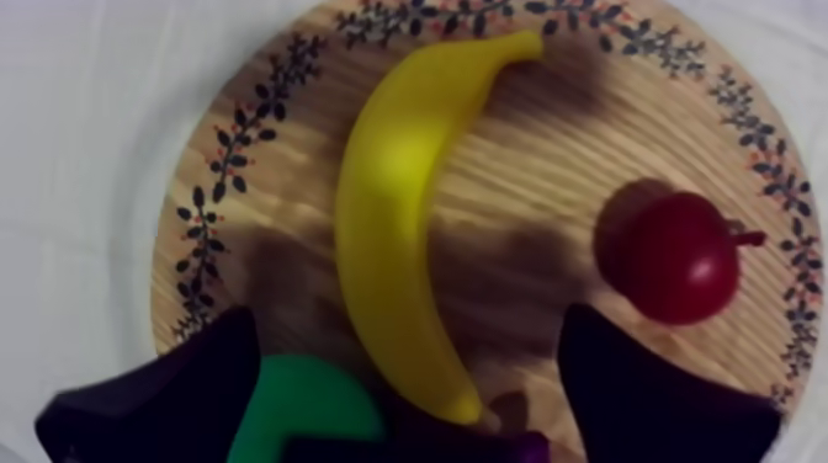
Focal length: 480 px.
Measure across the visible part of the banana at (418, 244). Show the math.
Actual size ≈ 12.4 cm
Edges: (395, 388), (452, 42)
Size in the image = √((452 − 395)² + (388 − 42)²) = 351 px
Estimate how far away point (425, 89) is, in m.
0.15
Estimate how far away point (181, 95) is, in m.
0.19
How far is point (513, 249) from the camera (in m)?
0.18
